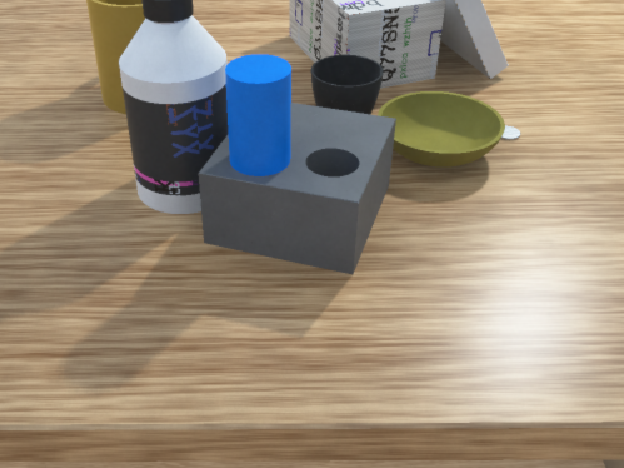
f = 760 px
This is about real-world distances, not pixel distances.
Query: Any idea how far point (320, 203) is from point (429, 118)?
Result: 195mm
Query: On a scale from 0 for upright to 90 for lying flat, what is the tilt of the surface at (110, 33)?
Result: 0 degrees
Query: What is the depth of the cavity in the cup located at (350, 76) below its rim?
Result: 37mm
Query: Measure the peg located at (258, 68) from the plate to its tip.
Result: 60mm
